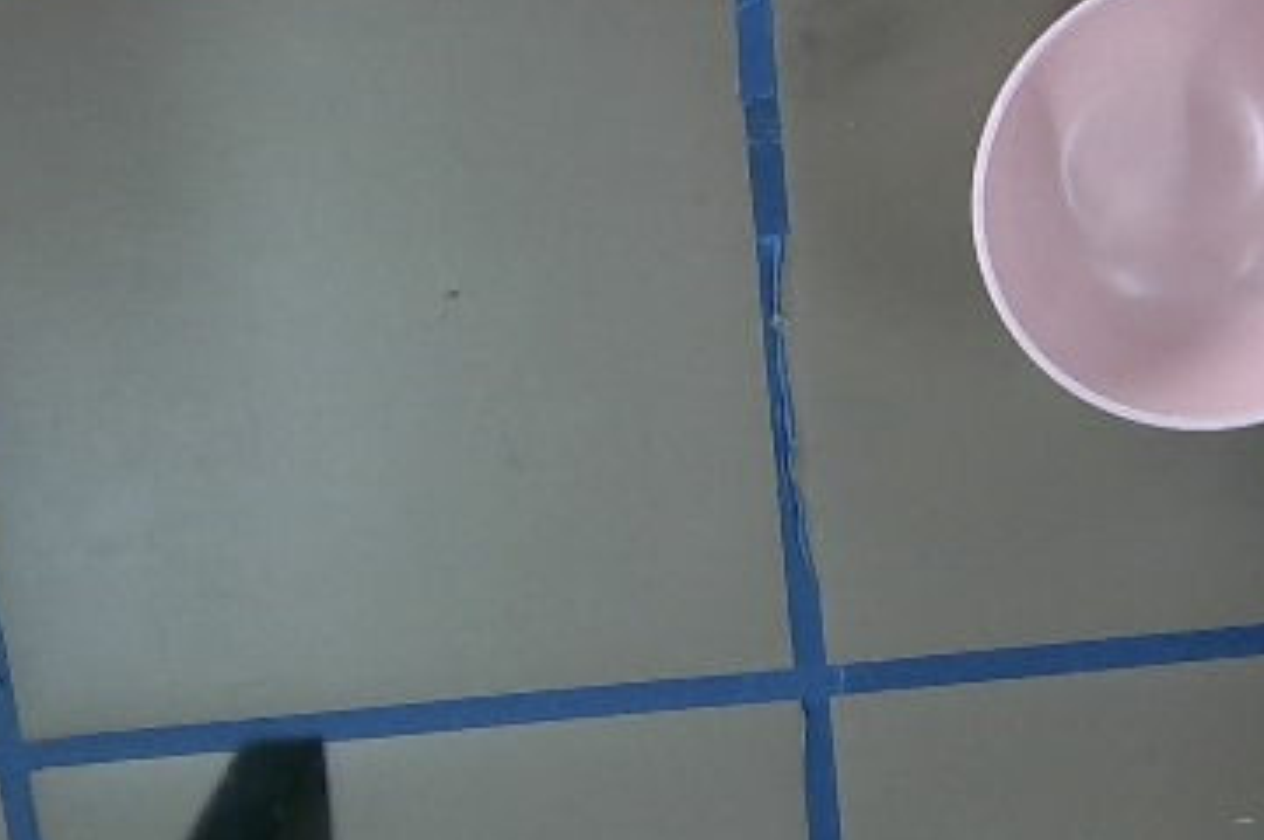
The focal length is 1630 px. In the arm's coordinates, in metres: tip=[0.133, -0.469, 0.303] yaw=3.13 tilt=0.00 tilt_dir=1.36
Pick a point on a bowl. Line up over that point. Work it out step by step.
Bowl: pixel (1213, 162)
Going straight down, the gripper lands at: (745, 273)
Gap right in the picture ≈ 0.130 m
Gap up in the picture ≈ 0.031 m
Picture right, in the arm's axes = (cos(yaw), sin(yaw)) = (cos(3.13), sin(3.13)) = (-1.000, 0.012)
Picture up, in the arm's axes = (-sin(yaw), cos(yaw)) = (-0.012, -1.000)
Move = gap right · picture right + gap up · picture up = 0.130 · (-1.000, 0.012) + 0.031 · (-0.012, -1.000) = (-0.130, -0.029) m
Target = tip + move = (0.133, -0.469) + (-0.130, -0.029) = (0.003, -0.498) m
Length of the move = √((-0.130)² + (-0.029)²) = 0.133 m
Lined up before moving (within 0.02 m)? 0.133 ≥ 0.02, so no
